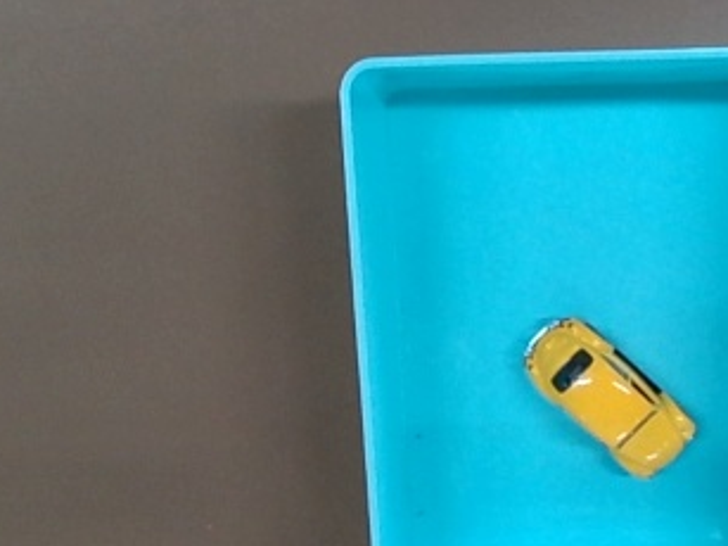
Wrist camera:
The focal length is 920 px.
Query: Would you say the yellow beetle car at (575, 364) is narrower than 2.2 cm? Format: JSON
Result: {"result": false}
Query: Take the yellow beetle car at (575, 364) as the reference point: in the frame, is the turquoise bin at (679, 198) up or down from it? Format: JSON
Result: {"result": "up"}
